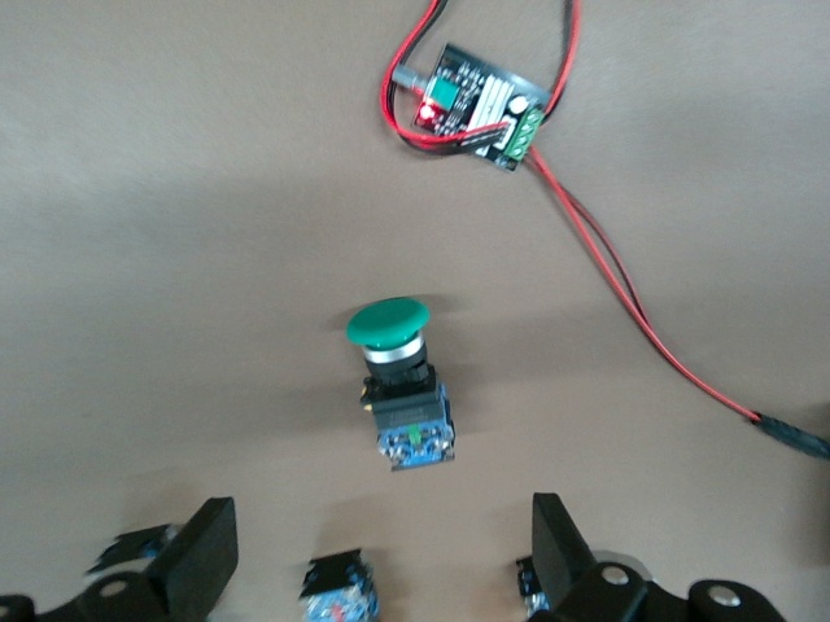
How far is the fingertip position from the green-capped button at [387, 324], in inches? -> 3.4 inches
